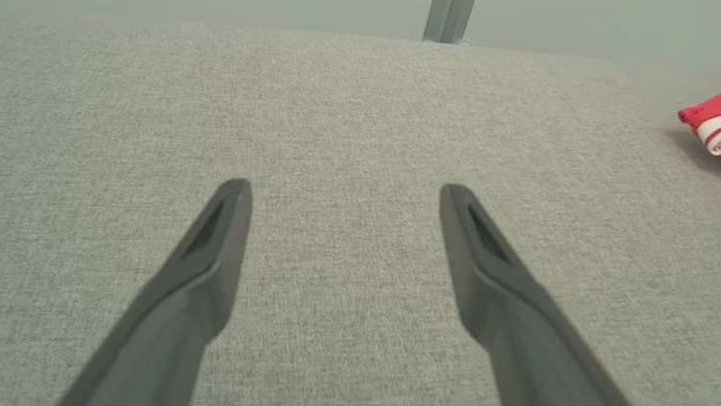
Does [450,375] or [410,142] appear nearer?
[450,375]

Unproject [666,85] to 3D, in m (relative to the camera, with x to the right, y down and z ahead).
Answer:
(0.254, -0.098, 0.400)

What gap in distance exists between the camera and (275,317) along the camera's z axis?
174mm

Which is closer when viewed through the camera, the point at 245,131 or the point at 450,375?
the point at 450,375

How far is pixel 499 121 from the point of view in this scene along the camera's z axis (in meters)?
0.294

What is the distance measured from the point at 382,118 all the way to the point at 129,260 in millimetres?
159

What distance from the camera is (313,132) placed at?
0.837 feet

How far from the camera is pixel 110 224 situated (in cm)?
18.8

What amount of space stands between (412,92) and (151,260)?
0.197 m

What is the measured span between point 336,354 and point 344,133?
0.423 ft

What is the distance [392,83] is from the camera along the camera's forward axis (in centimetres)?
31.6

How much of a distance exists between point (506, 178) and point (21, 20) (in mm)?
341

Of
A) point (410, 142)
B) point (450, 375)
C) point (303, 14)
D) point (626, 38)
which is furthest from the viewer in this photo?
point (626, 38)

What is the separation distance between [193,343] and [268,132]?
18.6 cm

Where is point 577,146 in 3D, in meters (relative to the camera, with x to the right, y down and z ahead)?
(0.129, -0.034, 0.287)

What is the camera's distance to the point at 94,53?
285 mm

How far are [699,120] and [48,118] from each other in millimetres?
372

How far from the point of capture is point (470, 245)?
8.6 cm

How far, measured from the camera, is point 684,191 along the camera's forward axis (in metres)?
0.271

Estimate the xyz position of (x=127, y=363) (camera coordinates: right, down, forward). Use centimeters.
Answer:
(-3.2, 2.2, 6.3)

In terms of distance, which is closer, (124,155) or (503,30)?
(124,155)

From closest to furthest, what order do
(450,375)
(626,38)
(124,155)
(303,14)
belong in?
(450,375), (124,155), (303,14), (626,38)

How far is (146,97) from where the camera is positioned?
0.254m
